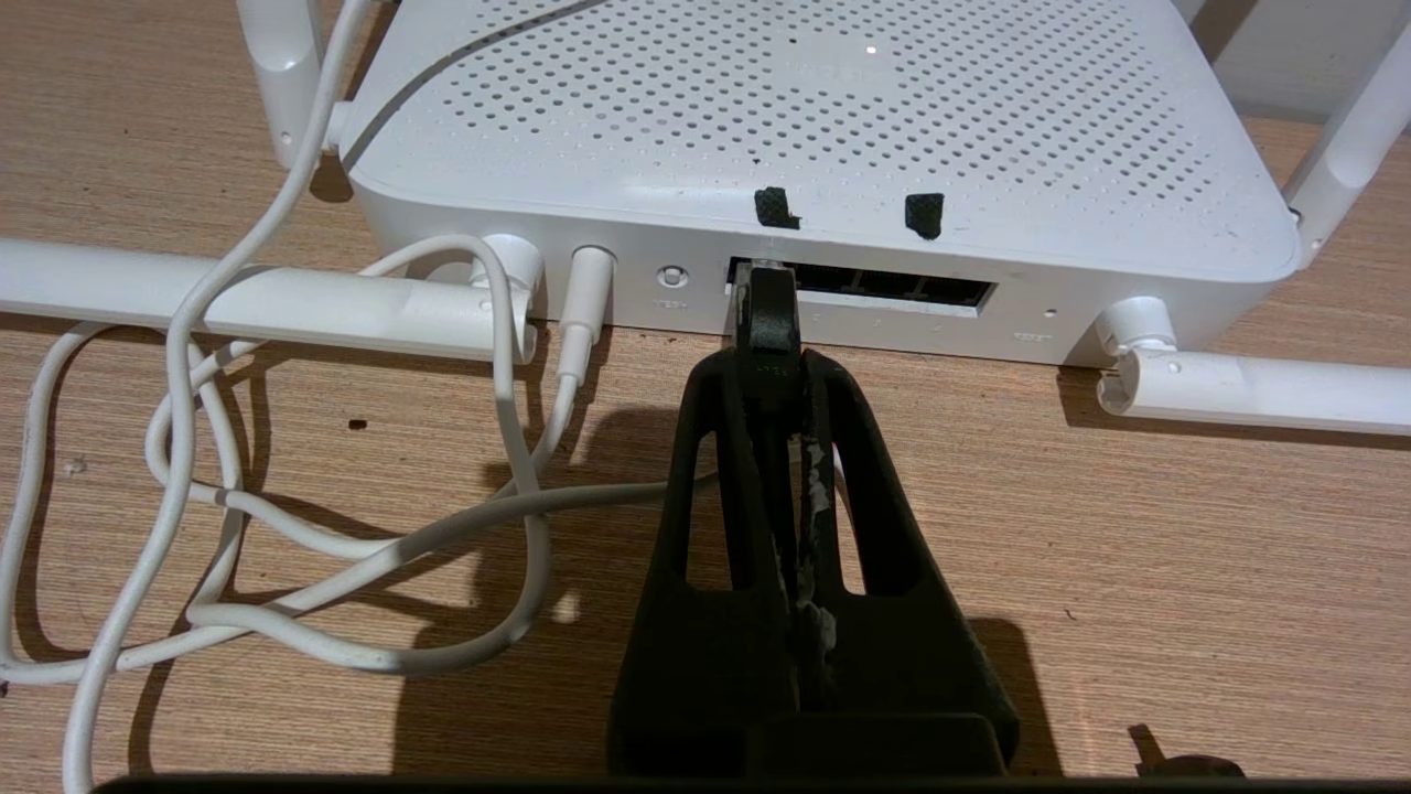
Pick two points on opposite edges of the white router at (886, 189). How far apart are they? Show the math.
Actual size ≈ 22.2 cm
Opposite edges: (331, 150), (1339, 221)
Apparent size = sqrt((1339 - 331)^2 + (221 - 150)^2) = 1010 px
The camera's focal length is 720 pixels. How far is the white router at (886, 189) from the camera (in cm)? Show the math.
Depth = focal length * actual size / apparent size = 720 * 22.2 / 1010 = 15.8 cm
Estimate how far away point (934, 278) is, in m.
0.15
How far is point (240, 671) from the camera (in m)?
0.12
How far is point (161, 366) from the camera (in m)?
0.15
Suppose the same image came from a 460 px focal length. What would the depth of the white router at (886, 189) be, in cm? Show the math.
Depth = focal length * actual size / apparent size = 460 * 22.2 / 1010 = 10.1 cm
